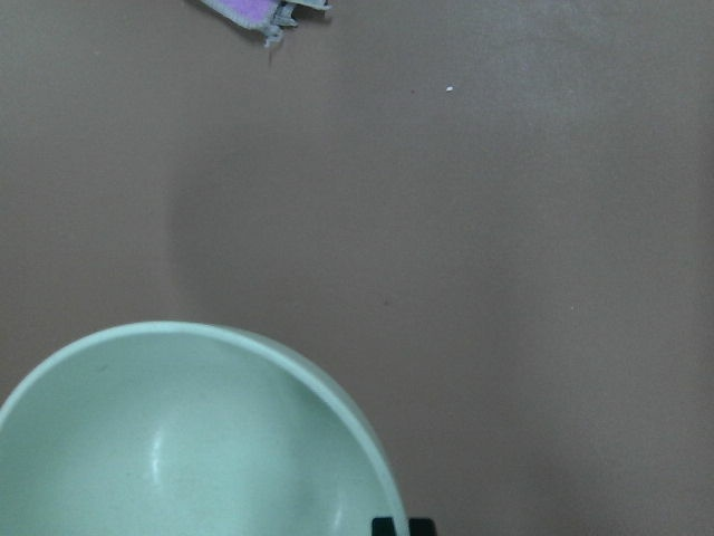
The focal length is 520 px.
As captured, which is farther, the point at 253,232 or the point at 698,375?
the point at 253,232

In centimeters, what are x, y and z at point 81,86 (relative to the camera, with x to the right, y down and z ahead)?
(-17.8, -11.6, 33.1)

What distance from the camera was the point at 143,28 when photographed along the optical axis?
31.9cm

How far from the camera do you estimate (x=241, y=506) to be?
0.669 feet

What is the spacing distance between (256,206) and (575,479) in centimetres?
23.3

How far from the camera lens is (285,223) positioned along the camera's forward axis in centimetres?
30.4

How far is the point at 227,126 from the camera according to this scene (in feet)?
1.017

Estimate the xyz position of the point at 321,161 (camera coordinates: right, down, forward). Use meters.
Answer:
(-0.021, -0.061, 0.298)

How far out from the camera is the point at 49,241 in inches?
13.44

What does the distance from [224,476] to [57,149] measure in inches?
9.95

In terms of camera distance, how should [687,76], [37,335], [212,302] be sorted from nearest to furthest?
[687,76] → [212,302] → [37,335]

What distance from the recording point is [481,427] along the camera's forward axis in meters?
0.284

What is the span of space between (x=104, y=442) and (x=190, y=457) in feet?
0.108

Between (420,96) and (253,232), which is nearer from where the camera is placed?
(420,96)

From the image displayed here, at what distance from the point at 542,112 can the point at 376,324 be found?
0.145m

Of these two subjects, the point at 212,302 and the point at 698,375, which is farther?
the point at 212,302

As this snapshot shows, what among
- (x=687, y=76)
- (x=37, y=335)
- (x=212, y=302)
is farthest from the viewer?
(x=37, y=335)

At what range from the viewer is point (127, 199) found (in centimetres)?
32.7

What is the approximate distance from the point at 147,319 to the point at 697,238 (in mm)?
314

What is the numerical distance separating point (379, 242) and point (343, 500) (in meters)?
0.140

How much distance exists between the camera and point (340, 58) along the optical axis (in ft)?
0.960

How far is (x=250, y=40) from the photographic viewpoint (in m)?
0.304

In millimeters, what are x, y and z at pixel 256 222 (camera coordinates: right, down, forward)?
(-61, -26, 308)
